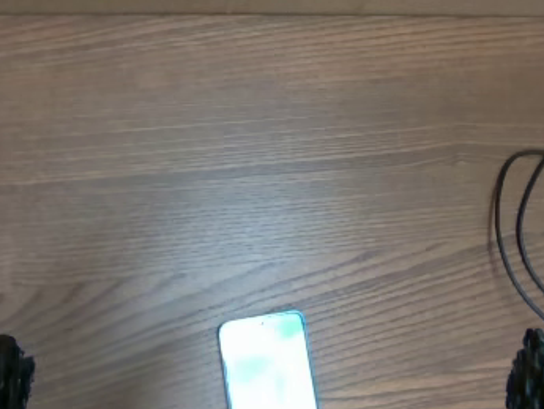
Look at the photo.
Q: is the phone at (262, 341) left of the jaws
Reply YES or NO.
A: YES
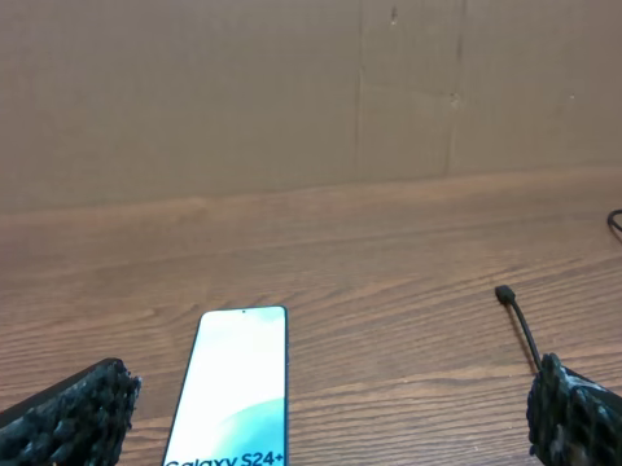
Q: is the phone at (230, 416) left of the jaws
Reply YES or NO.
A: YES
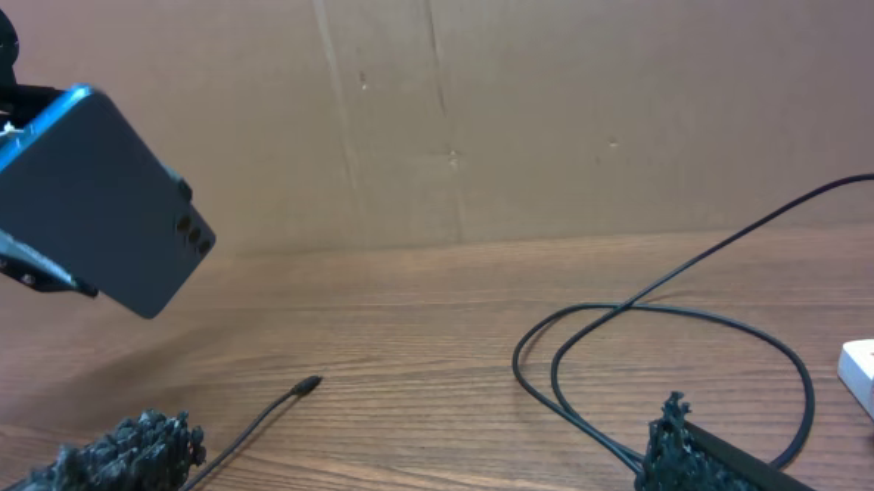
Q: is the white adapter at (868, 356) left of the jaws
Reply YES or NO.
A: NO
